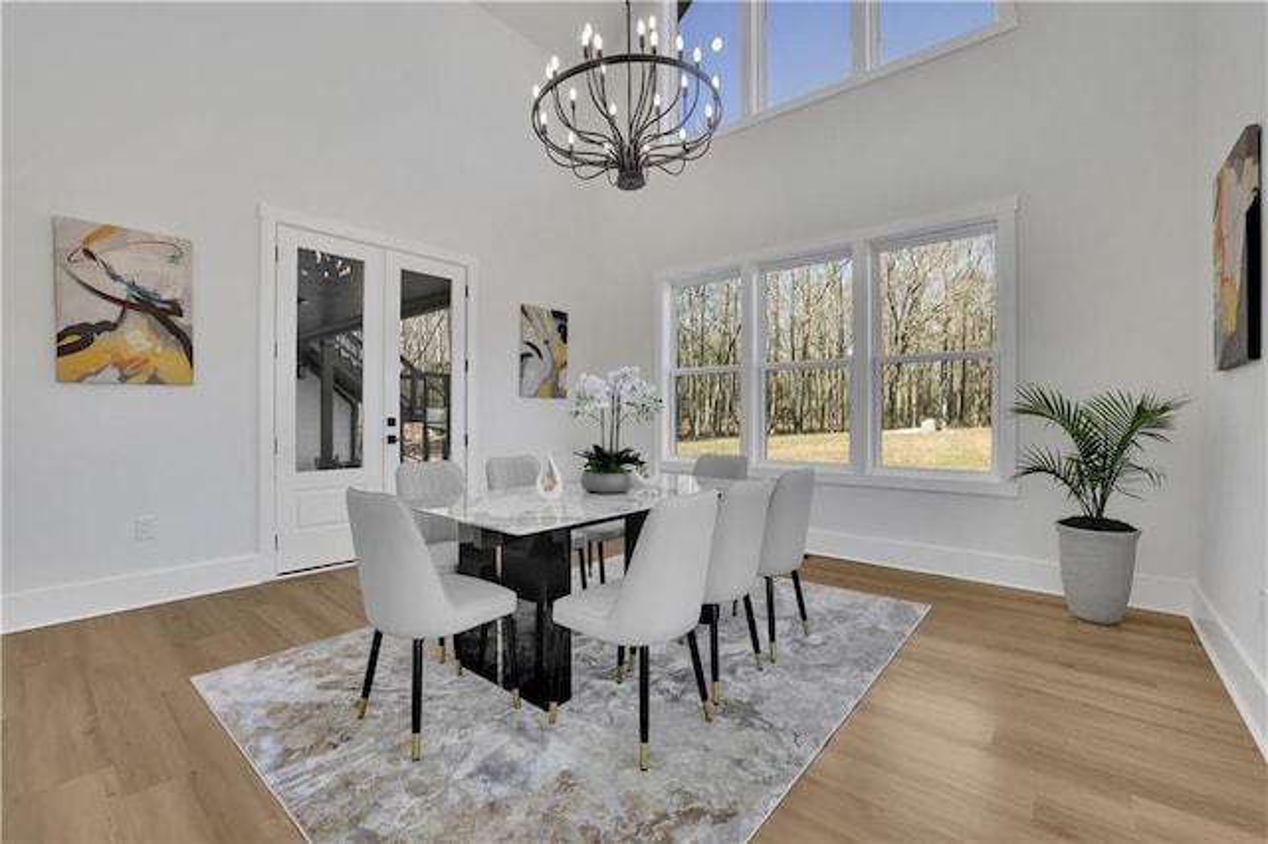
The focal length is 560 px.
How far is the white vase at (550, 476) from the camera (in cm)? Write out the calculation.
Edges: (549, 453), (549, 499)
Actual size ≈ 21.0 cm
Size in pixels = 499 − 453 = 46 px
Distance from the camera = focal length × actual size ÷ size in pixels = 560 × 21.0 ÷ 46 = 255.7 cm
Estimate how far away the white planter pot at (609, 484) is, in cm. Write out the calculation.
Edges: (581, 481), (632, 483)
Actual size ≈ 25.1 cm
Size in pixels = √((632 − 581)² + (483 − 481)²) = 51 px
Distance from the camera = focal length × actual size ÷ size in pixels = 560 × 25.1 ÷ 51 = 275.6 cm
